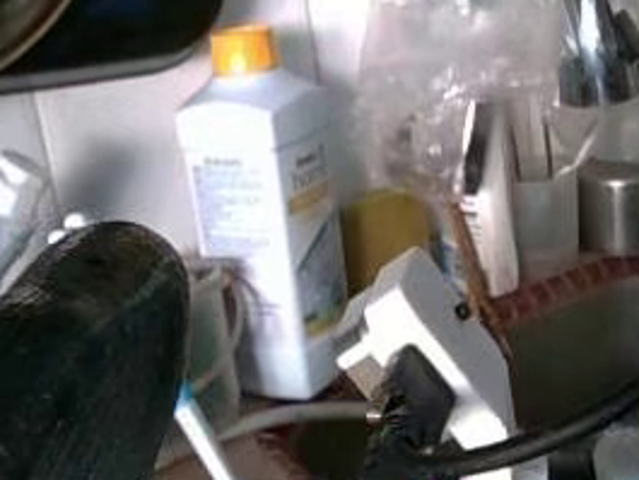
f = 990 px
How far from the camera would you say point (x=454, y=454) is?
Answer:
About 25.2cm from the camera.
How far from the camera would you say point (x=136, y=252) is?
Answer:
About 9.7cm from the camera.
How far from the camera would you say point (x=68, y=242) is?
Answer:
About 9.5cm from the camera.
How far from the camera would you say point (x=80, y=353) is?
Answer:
About 7.6cm from the camera.
